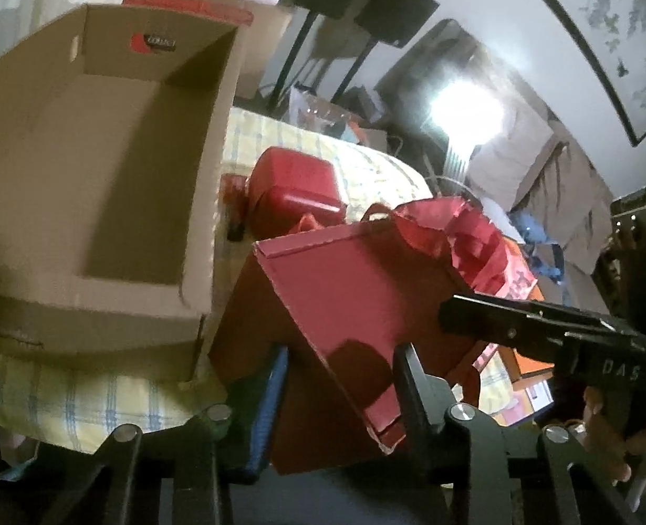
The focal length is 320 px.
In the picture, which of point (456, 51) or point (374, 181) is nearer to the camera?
point (374, 181)

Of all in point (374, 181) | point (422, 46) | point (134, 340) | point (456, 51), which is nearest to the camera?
point (134, 340)

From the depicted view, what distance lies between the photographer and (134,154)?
0.892ft

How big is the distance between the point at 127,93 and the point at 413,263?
1.299ft

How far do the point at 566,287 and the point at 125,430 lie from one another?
5.135 feet

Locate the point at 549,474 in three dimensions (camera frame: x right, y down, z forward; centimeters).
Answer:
(5.1, 4.9, 4.8)

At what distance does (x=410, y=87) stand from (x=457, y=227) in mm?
962

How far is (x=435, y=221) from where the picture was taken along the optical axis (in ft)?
1.06

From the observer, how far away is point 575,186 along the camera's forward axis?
4.073 ft

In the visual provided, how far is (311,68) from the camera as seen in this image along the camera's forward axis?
1072 mm

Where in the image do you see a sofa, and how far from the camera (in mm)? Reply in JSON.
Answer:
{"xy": [544, 178], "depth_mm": 1217}

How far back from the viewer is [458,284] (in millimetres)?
189

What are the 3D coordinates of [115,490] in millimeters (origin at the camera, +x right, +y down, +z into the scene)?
(-48, 50, 47)

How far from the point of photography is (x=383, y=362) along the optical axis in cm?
13.4

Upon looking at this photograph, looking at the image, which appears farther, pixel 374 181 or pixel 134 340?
pixel 374 181

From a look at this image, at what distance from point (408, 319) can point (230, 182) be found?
23.6cm

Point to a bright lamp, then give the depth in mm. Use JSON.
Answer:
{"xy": [466, 109], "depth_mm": 701}

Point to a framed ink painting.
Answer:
(607, 20)

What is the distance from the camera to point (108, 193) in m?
0.23

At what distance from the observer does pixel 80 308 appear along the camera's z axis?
0.294 feet
